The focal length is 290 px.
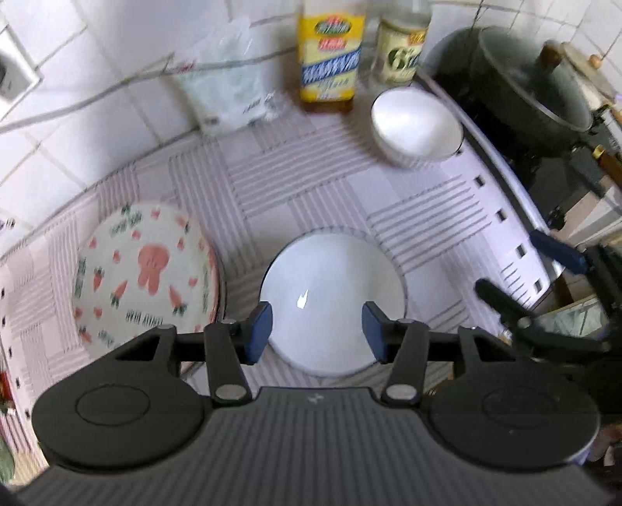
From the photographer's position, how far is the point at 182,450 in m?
0.040

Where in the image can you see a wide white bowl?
(334, 300)

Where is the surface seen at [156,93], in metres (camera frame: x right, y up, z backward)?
(-0.201, 0.194, -0.301)

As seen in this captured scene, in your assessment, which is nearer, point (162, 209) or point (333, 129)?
point (162, 209)

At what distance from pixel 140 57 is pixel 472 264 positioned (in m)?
0.466

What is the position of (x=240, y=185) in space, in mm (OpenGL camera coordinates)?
(-90, 72, -351)

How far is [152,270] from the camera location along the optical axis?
30.0cm

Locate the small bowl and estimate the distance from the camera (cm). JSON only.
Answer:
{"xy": [416, 125], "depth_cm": 35.6}

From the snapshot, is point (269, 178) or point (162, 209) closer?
point (162, 209)

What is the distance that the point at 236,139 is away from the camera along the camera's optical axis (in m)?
0.375

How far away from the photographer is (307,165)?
1.180 feet

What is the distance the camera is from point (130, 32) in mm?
206

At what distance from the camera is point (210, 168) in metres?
0.360

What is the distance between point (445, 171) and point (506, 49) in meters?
0.297

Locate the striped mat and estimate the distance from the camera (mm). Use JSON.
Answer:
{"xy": [303, 187], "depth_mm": 349}

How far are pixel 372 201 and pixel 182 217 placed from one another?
0.219 meters

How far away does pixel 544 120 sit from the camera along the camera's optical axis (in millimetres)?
294

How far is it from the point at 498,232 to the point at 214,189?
37.2 centimetres

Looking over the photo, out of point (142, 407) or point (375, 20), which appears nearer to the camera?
point (142, 407)

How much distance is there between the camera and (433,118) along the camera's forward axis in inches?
13.29
